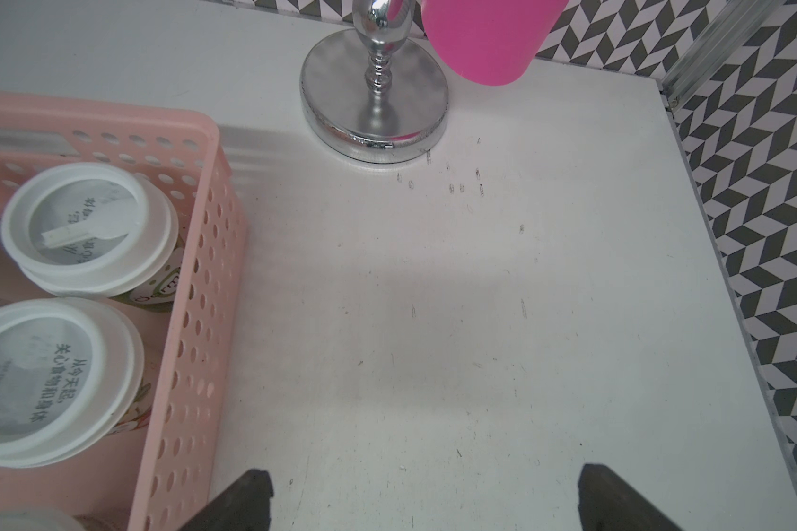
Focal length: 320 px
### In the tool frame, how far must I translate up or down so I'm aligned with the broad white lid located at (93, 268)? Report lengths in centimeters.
Up 2.9 centimeters.

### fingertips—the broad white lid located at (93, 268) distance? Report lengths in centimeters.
18.3 centimeters.

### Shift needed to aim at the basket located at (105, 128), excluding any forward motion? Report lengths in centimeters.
Left 17.8 centimeters, then up 8.7 centimeters.

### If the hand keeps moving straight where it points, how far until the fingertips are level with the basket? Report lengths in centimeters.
14.2 centimeters.

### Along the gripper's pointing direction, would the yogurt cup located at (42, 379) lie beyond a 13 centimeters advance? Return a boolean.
False

